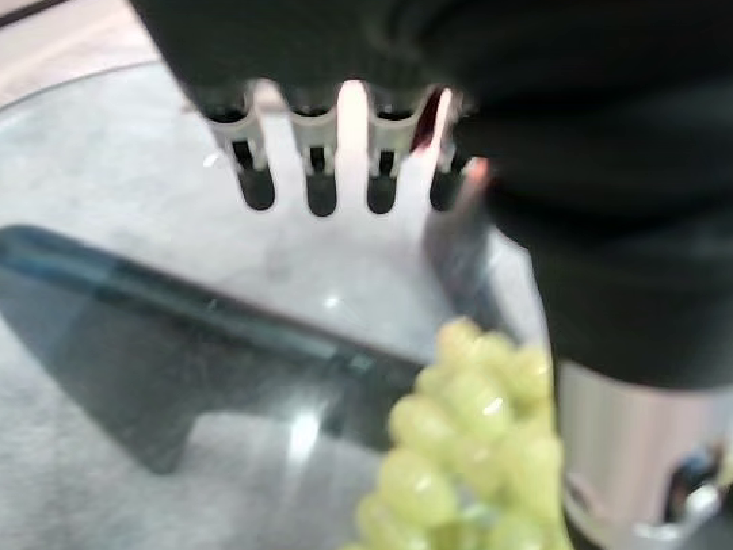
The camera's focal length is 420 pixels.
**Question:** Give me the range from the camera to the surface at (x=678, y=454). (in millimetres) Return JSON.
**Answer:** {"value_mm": 65}

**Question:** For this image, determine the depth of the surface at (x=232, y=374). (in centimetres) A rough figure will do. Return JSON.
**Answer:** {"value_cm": 22}

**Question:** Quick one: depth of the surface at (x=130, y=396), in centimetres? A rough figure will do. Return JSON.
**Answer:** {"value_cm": 20}

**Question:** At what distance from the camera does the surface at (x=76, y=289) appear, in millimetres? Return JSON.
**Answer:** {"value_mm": 233}

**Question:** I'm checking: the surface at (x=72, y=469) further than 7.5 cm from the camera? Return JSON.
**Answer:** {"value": true}

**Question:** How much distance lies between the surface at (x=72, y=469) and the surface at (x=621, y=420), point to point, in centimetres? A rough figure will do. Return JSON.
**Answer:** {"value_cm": 21}

